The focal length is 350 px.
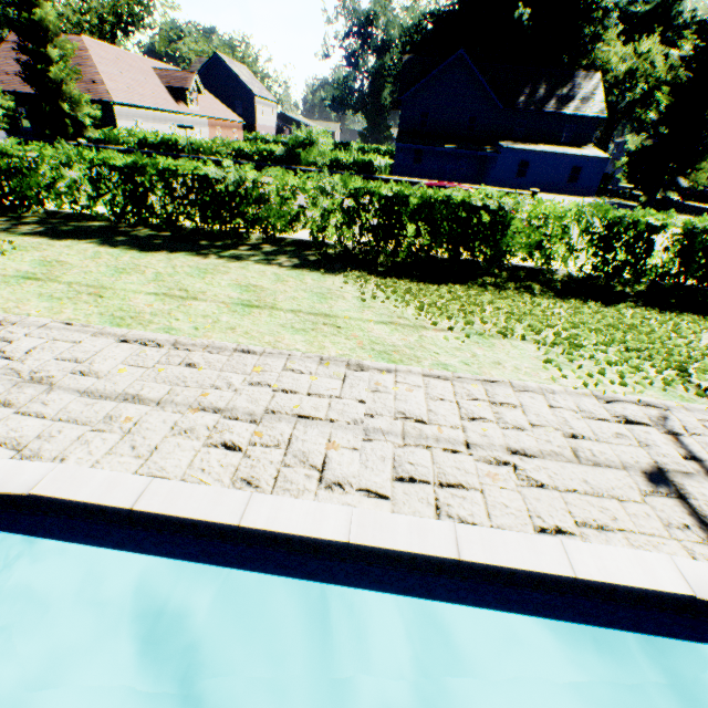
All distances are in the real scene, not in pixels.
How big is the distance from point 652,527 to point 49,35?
35.6 m

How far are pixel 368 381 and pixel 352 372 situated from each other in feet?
0.90

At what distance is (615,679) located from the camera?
3.38 meters

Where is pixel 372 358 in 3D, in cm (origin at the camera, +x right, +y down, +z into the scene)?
(26, 7, 500)

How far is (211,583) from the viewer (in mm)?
3266

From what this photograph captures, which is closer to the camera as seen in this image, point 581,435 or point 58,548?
point 58,548

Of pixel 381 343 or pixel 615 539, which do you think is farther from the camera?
pixel 381 343

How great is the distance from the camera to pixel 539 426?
405cm

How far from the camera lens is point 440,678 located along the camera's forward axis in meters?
3.80

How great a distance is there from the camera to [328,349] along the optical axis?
202 inches

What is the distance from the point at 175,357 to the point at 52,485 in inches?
79.3

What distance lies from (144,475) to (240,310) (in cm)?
343

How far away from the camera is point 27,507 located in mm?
2920

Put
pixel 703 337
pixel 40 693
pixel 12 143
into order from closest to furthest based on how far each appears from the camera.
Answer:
pixel 40 693, pixel 703 337, pixel 12 143

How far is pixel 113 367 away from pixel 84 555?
2017 millimetres

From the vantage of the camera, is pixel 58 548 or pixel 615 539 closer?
pixel 615 539

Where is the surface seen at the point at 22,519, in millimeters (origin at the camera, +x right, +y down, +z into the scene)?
(-2817, 1406, 3010)

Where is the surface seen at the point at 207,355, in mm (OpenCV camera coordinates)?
(-1938, 22, 4680)

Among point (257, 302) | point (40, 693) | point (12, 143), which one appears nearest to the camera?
point (40, 693)

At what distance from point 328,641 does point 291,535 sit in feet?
6.06

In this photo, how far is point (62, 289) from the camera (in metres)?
6.03

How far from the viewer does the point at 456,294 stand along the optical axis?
740 centimetres

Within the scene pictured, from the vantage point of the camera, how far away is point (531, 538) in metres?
2.80
